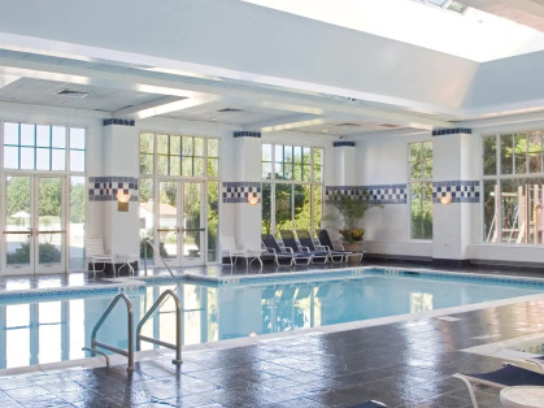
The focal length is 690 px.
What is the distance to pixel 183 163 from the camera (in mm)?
16100

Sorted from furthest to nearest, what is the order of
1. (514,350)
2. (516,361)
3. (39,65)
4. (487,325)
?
(39,65)
(487,325)
(514,350)
(516,361)

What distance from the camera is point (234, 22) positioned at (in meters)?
9.92

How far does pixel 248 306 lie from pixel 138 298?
1.82 meters

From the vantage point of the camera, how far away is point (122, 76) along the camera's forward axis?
10159mm

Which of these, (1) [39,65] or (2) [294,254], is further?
(2) [294,254]

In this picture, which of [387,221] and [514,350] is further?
[387,221]

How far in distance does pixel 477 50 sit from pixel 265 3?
5.33 m

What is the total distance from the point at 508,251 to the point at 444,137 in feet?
9.89

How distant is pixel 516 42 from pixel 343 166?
6688 millimetres

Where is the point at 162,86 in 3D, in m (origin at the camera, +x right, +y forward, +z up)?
(-1.71, 10.68, 1.84)

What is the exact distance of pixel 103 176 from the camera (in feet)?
46.9

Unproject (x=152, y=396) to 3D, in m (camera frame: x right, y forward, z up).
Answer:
(-0.83, 4.72, -1.33)

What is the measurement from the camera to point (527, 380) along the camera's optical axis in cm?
400

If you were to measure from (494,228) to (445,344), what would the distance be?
1026 centimetres

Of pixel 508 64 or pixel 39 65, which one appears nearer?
pixel 39 65

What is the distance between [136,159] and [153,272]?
2.43 meters

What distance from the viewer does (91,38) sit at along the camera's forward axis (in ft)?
29.0

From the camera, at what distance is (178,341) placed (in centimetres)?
563

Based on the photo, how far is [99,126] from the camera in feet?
47.3

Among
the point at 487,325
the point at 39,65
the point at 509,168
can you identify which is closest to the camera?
the point at 487,325

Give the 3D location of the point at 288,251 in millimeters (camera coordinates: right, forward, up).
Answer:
(397, 16733, -1147)

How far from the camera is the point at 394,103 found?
13329mm
